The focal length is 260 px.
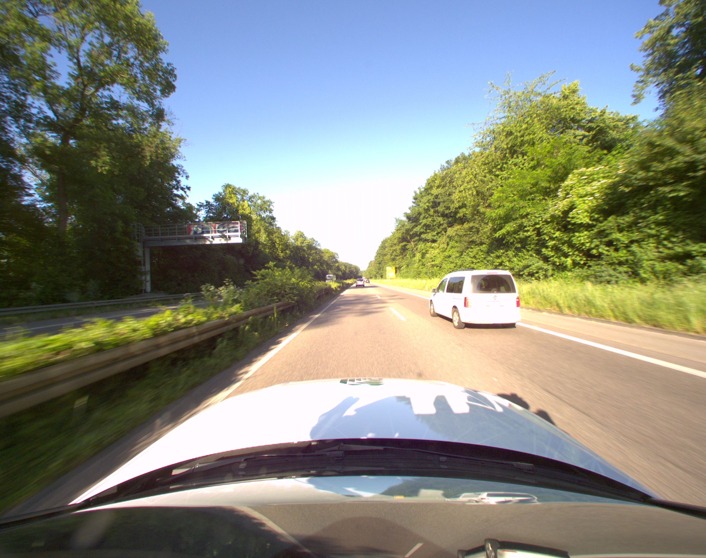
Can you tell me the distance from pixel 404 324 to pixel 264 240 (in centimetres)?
6702

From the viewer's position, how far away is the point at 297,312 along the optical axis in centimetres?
1082

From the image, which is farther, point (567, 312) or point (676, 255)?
point (676, 255)

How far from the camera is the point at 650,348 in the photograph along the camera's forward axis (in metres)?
5.59

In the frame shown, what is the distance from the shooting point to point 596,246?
1318 centimetres

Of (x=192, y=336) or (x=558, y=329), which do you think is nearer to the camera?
(x=192, y=336)

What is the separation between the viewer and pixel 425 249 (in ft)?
154

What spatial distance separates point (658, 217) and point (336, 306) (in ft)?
46.5

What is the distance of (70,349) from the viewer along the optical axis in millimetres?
2757

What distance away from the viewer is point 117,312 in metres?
17.0

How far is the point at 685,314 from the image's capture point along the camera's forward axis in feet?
22.8

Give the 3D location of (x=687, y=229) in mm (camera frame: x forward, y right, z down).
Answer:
(9554, 11936, -1723)

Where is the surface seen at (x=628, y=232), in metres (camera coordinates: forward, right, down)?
(11.63, 11.91, -1.94)

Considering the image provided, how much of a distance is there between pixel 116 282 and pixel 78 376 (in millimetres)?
25462

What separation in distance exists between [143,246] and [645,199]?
108 ft

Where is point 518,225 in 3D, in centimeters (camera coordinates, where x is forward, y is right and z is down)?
(1764, 1072, -342)

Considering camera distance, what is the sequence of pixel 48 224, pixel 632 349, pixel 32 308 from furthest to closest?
pixel 48 224 → pixel 32 308 → pixel 632 349

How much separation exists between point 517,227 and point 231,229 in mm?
23270

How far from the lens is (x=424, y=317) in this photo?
10354 millimetres

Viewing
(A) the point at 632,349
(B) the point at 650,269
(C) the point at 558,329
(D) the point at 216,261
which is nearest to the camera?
(A) the point at 632,349

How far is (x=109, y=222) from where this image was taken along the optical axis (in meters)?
21.2

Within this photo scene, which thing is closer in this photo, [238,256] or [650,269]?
[650,269]

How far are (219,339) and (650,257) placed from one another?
51.0 feet
